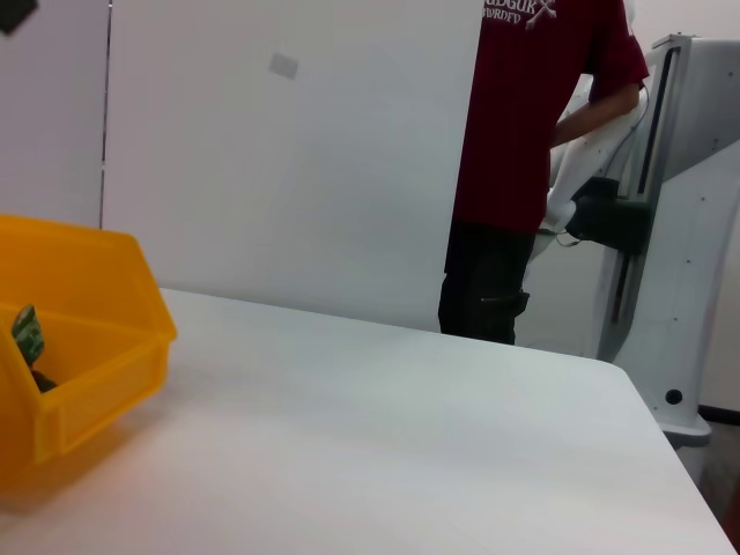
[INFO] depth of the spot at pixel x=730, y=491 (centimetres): 224.8
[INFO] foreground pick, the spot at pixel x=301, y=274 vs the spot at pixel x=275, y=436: spot at pixel x=275, y=436
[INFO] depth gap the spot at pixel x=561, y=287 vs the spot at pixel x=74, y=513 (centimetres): 221.8
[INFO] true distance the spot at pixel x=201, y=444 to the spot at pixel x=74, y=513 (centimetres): 10.2
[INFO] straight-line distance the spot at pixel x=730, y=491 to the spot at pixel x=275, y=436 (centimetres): 222.3
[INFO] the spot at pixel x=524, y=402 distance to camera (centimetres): 59.4
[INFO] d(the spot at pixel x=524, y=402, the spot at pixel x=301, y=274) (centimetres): 31.7
